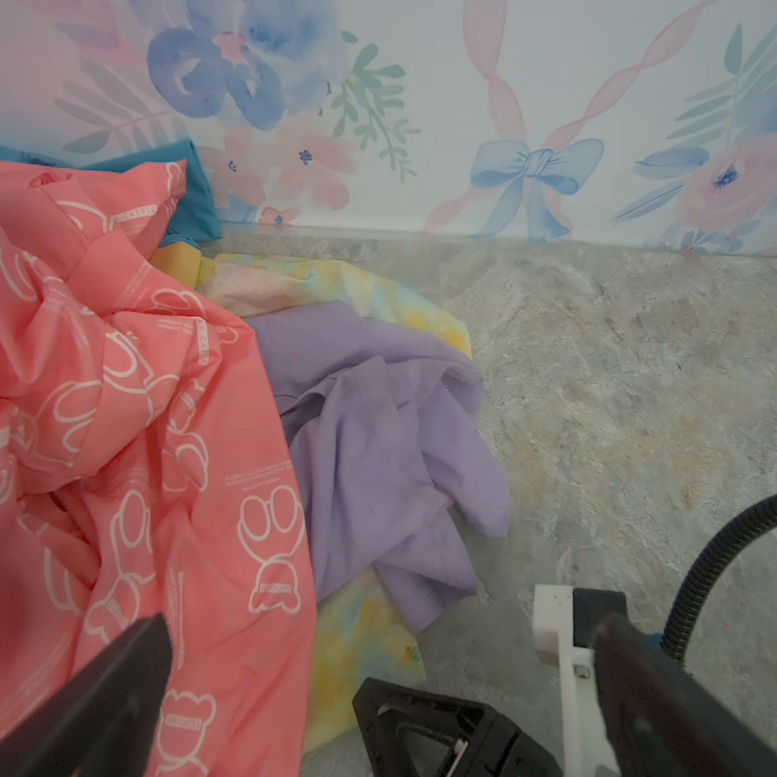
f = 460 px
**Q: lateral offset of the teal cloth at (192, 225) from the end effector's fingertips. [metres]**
0.166 m to the left

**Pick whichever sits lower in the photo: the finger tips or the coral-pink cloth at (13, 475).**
The finger tips

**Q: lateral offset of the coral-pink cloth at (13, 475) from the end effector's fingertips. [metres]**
0.136 m to the left

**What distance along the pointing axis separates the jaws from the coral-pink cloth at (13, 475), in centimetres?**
8.0 cm

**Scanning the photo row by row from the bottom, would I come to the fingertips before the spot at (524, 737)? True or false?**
False

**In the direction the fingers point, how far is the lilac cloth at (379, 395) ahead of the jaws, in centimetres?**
21.8 cm

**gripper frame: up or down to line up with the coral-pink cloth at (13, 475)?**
Down

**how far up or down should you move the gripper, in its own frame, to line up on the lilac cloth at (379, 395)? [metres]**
0.066 m down

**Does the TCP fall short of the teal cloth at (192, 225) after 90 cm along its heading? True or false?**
False

